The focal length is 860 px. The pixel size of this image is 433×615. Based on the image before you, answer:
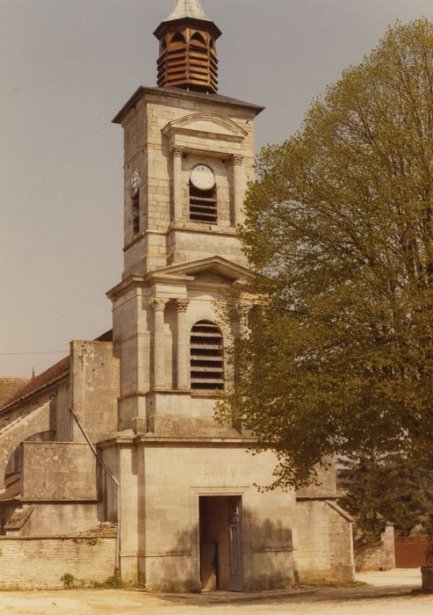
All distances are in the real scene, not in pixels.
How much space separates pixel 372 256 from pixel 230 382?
28.9 ft

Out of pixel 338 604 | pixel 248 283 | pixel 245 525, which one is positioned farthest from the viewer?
pixel 245 525

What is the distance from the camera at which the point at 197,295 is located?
27.0m

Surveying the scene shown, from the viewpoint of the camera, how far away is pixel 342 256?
64.3ft

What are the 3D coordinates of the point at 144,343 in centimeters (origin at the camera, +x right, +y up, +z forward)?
(-218, -110, 2617)

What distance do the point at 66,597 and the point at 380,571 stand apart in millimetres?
16811

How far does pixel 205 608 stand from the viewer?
19266 mm

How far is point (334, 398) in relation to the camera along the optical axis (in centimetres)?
1719

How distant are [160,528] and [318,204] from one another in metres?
10.5

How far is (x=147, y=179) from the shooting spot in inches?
1083

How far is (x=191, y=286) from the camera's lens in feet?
88.0

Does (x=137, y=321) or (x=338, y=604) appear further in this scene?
(x=137, y=321)

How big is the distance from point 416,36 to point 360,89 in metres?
1.74

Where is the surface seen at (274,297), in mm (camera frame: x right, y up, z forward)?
(1362, 237, 20297)

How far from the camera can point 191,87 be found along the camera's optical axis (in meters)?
29.7

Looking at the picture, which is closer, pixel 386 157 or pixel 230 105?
pixel 386 157

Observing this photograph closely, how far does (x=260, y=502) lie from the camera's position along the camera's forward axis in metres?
25.9

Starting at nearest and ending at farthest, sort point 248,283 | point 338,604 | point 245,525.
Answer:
point 338,604 → point 248,283 → point 245,525

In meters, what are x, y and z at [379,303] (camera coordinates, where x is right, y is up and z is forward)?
(3.39, 0.08, 17.91)

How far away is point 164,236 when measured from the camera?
90.2 feet

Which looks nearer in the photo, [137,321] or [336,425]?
[336,425]

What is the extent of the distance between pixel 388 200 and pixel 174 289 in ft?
30.6

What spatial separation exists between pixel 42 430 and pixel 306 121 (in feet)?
45.3
